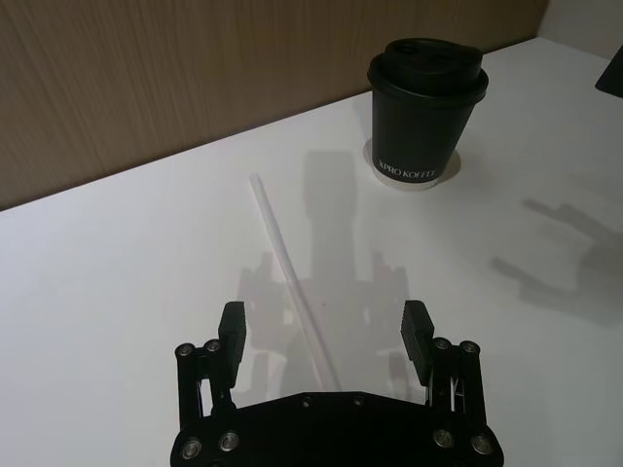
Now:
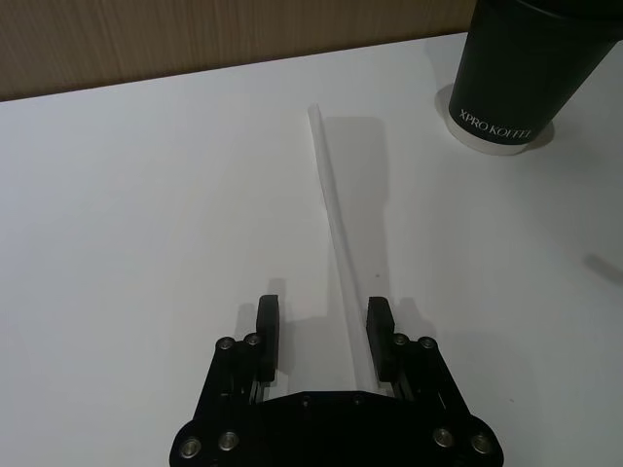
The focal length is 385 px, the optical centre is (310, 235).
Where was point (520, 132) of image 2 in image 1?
[426, 173]
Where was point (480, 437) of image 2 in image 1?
on the gripper
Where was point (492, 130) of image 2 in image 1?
[404, 174]
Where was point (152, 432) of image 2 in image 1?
hidden
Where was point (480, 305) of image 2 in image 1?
hidden
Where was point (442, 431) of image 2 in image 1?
on the gripper
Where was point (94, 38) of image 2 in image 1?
[80, 146]
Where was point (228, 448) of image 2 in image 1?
on the gripper
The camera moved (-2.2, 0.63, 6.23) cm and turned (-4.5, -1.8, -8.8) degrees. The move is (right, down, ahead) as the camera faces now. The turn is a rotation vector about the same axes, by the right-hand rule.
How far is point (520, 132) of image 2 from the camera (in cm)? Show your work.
Match in image 1: (426, 173)
Lens distortion: small
Without the rotation = (426, 173) rotated by (4.5, 1.8, 8.8) degrees = (452, 161)
Parallax in x = 452 - 520 = -68 px
Pixels from centre = 452 - 310 = 142 px
Depth = (focal length * move right - pixels from centre * move ahead) / parallax = (385 * (-2.2) - 142 * 6.23) / (-68) = (-847 - 884.66) / (-68) = -1731.66 / (-68) = 25.5 cm
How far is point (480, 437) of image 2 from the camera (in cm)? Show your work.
Match in image 1: it moves with the camera, so can't triangulate
Depth by eye ~ 10.6 cm
